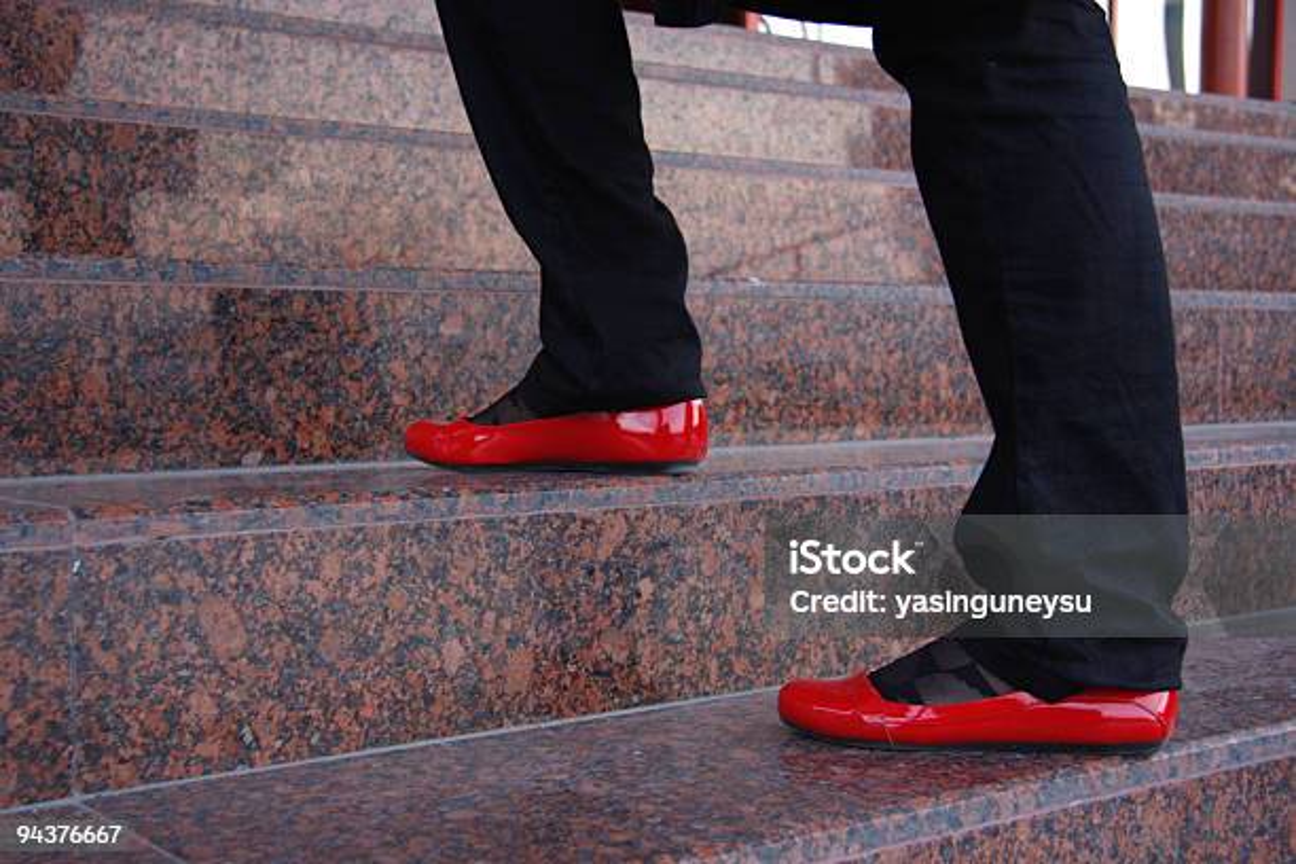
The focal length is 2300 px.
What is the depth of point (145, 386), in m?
1.677
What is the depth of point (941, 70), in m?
1.344
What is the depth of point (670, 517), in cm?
160.1
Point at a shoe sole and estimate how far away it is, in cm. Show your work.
Pixel: (990, 746)
Endpoints: (786, 725), (1155, 750)
Size in the image = sqrt((1155 - 786)^2 + (750 - 725)^2) = 370 px
Actual size ≈ 23.0 cm
Depth = focal length * actual size / size in the image = 2300 * 23.0 / 370 = 143.0 cm
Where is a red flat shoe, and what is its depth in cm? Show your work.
Pixel: (979, 718)
Endpoints: (780, 714), (1174, 727)
Size in the image = sqrt((1174 - 780)^2 + (727 - 714)^2) = 394 px
Actual size ≈ 24.5 cm
Depth = focal length * actual size / size in the image = 2300 * 24.5 / 394 = 143.0 cm
